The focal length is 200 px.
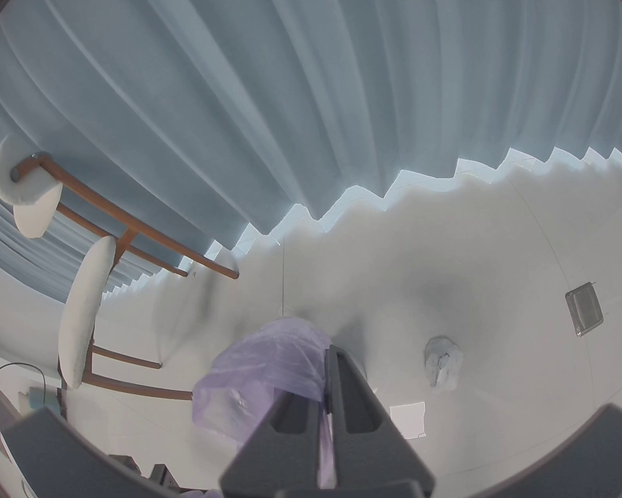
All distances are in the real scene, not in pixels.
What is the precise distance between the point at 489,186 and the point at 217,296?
3.343 ft

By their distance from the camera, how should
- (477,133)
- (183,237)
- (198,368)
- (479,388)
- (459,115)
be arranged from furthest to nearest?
(183,237) > (198,368) > (477,133) > (459,115) > (479,388)

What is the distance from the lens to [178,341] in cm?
72.0

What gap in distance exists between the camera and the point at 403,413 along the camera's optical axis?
345 mm

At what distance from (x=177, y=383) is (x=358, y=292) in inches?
30.66

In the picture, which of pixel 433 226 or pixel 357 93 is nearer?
pixel 357 93

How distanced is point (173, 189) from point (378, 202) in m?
0.639

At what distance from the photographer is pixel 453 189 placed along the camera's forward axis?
1.751 ft

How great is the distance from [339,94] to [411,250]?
1.398 ft

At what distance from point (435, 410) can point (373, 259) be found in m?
0.406

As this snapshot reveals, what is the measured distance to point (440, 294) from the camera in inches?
16.95

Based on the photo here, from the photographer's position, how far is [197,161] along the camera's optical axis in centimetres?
44.3

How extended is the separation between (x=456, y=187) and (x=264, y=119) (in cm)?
58.1

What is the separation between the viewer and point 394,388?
0.381 m

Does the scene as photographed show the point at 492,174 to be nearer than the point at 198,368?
Yes

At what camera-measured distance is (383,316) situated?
0.470m

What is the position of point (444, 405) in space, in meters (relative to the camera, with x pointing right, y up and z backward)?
(0.281, -0.340, -0.316)

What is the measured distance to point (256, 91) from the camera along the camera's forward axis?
0.329 meters

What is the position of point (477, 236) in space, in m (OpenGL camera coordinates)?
(0.448, 0.035, -0.444)

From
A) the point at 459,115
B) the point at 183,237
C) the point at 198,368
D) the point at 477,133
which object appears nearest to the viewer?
the point at 459,115

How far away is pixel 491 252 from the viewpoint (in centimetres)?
41.0

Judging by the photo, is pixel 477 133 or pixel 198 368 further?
pixel 198 368

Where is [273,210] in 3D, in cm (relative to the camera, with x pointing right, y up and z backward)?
(-12.6, 13.0, -68.0)
